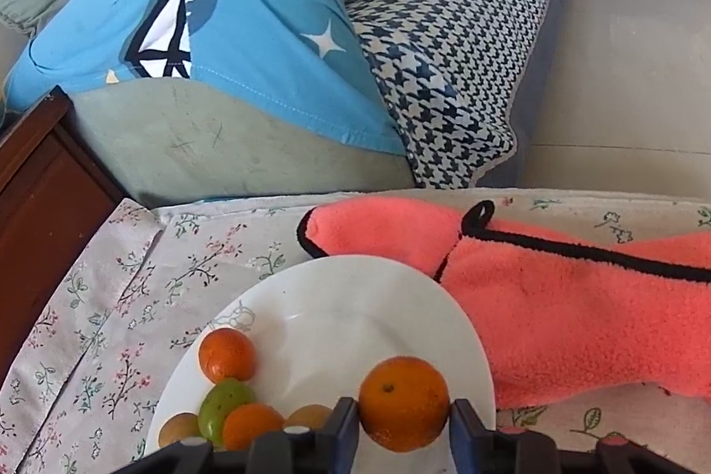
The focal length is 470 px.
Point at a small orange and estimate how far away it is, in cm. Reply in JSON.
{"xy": [402, 397], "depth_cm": 13.7}
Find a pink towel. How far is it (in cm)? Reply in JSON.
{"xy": [701, 314], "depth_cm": 14.1}
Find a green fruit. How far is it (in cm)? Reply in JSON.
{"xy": [226, 394], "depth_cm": 22.4}
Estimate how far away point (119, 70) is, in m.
0.293
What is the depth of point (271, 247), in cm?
33.7
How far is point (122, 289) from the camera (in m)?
0.389
